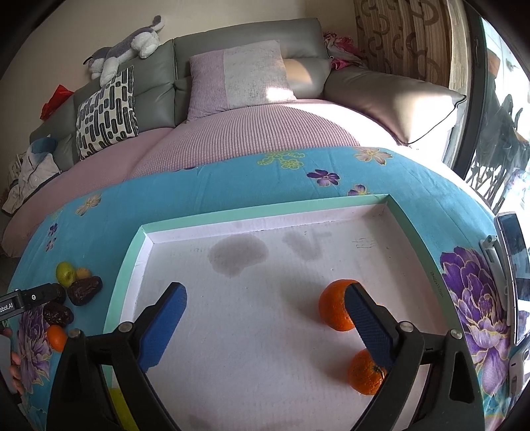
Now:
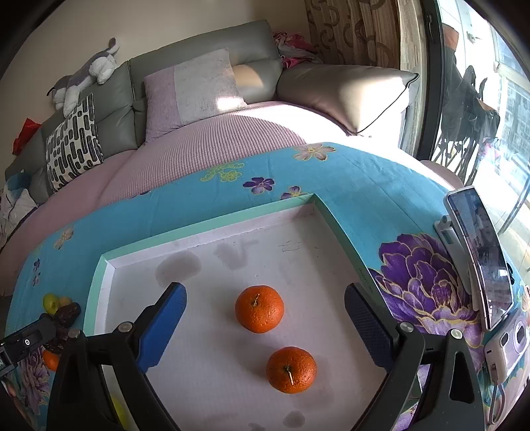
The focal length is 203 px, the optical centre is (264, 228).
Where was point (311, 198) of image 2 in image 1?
[385, 198]
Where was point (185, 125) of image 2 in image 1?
[231, 109]
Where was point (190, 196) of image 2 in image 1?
[248, 177]
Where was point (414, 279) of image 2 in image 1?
[466, 290]
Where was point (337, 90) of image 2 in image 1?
[390, 98]
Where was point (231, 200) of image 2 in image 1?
[295, 187]
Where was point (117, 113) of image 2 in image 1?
[157, 89]
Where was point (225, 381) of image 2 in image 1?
[294, 385]
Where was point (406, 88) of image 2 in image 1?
[455, 108]
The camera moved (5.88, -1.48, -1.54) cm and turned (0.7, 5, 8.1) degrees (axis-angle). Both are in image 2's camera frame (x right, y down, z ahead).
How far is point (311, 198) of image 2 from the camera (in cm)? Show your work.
Same point in image 1: (385, 198)
Lens distortion: too large to triangulate
Depth ≈ 22.3 cm
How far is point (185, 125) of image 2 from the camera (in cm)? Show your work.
Same point in image 1: (231, 109)
Lens distortion: too large to triangulate
Depth ≈ 62.7 cm
